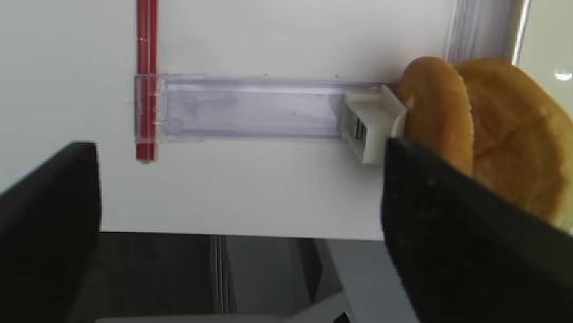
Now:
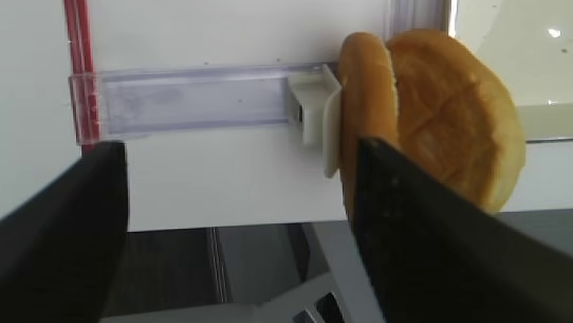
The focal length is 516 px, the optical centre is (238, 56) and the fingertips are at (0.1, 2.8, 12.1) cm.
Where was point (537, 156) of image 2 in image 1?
out of view
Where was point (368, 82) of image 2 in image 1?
[446, 106]
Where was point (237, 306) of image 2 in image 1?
[265, 316]
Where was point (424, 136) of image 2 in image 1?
[483, 163]
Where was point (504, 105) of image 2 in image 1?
[572, 141]
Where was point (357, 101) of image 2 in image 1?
[432, 123]
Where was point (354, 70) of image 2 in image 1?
[428, 93]
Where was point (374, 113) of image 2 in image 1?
[452, 138]
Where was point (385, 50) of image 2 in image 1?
[458, 76]
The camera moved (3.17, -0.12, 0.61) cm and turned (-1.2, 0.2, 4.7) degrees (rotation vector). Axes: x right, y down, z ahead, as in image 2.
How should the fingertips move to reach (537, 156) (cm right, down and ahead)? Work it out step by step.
Same point in image 1: out of view, so can't triangulate
Estimated depth ≈ 30.3 cm
Right of the camera ≈ 17.4 cm
Down from the camera ≈ 5.7 cm
Offset = (right, down, depth) - fingertips = (17.4, 5.7, 30.3) - (0.1, 2.8, 12.1) = (17.3, 2.9, 18.2) cm
Between the fingers? no
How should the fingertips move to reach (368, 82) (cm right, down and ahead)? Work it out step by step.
Same point in image 1: (446, 106)
Lens distortion: small
Corrected for the turn = (446, 106) rotated by (1.2, -0.2, -4.7) degrees = (447, 78)
Disparity in x = 447 - 368 = 79 px
Pixels from centre = 447 - 238 = 209 px
Depth = (focal length · move right - pixels from centre · move ahead) / disparity = (516 · 3.17 - 209 · 0.61) / 79 = (1635.72 - 127.49) / 79 = 1508.23 / 79 = 19.1 cm
Right of the camera = (x - centre x) · depth / focal length = (368 - 238) · 19.1 / 516 = 4.8 cm
Down from the camera = (y - centre y) · depth / focal length = (82 - 56) · 19.1 / 516 = 1.0 cm
Offset = (right, down, depth) - fingertips = (4.8, 1.0, 19.1) - (0.1, 2.8, 12.1) = (4.7, -1.8, 7.0) cm
Between the fingers? no
